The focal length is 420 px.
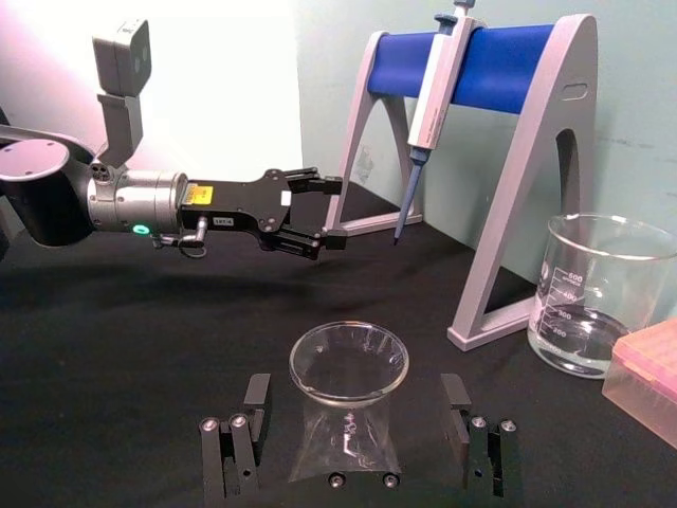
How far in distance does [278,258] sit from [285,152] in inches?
24.64

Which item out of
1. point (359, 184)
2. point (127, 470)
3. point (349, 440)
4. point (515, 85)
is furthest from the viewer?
point (359, 184)

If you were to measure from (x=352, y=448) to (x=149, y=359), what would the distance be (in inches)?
11.12

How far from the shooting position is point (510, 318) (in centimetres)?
40.3

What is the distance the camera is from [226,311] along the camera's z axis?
442mm

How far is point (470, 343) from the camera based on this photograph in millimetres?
376

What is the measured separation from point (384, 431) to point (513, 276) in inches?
15.69

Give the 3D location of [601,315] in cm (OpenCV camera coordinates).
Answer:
(20.7, 4.8, 32.2)

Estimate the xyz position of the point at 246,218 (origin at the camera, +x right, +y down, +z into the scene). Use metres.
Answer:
(-0.078, -0.031, 0.367)

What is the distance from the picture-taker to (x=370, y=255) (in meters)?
0.557

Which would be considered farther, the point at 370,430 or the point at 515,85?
the point at 515,85

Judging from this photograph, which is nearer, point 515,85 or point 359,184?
point 515,85

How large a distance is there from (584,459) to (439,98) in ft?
1.030

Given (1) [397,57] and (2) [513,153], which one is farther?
(1) [397,57]

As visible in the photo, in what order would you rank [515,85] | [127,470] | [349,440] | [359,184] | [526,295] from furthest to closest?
[359,184]
[526,295]
[515,85]
[127,470]
[349,440]

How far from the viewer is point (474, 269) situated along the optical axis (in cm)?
36.9

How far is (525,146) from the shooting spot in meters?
0.323

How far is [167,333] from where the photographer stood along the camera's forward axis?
40.7 cm

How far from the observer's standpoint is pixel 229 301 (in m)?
0.459

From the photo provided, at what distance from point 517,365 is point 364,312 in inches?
6.06

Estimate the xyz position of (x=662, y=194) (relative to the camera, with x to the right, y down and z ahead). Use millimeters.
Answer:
(276, -51, 348)

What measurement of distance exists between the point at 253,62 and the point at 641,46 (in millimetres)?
837

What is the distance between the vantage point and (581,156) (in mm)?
349
